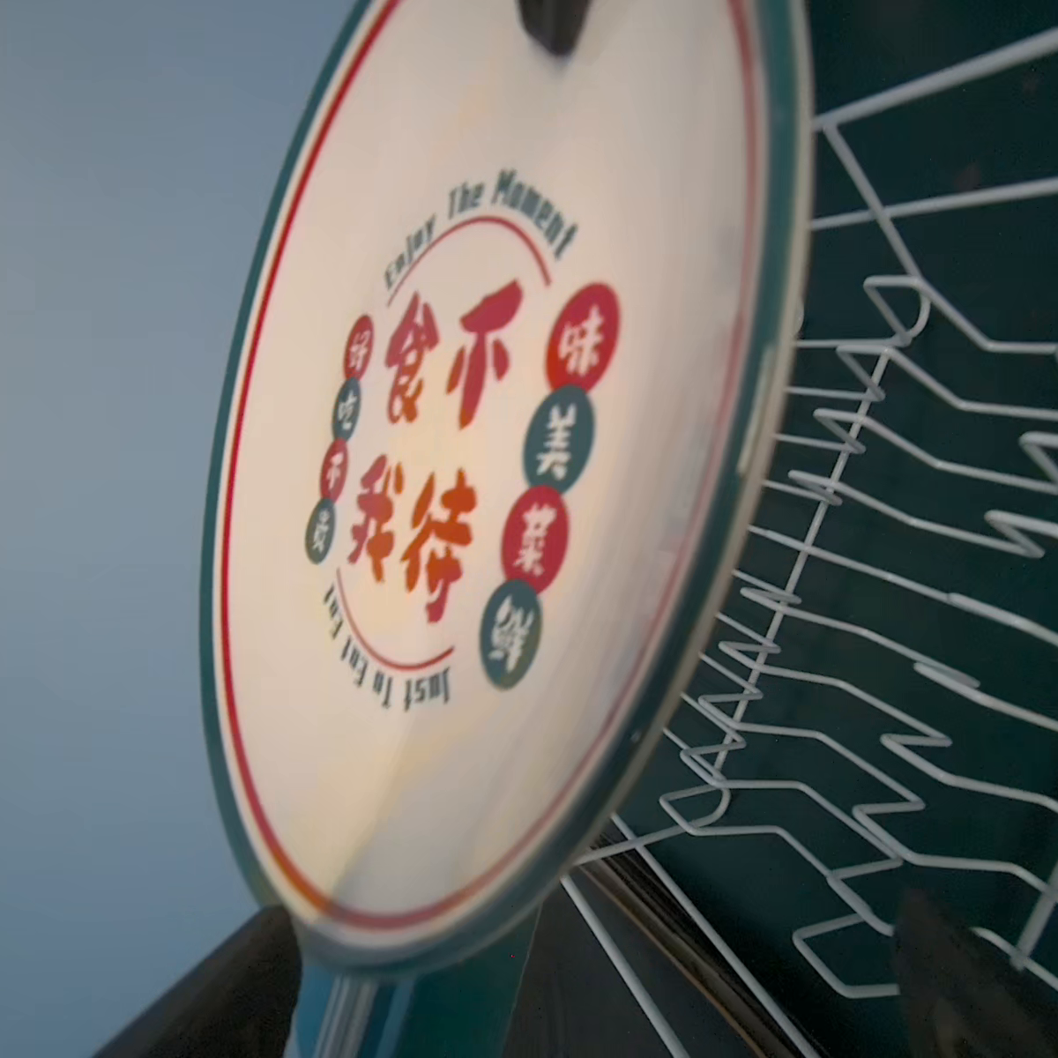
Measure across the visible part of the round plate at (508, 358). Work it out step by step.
Actual size ≈ 14.8 cm
Opposite edges: (396, 972), (565, 58)
Size in pixels = √((565 − 396)² + (972 − 58)²) = 929 px
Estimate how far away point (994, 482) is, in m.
0.257
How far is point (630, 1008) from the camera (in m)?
0.312
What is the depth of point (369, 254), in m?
0.157
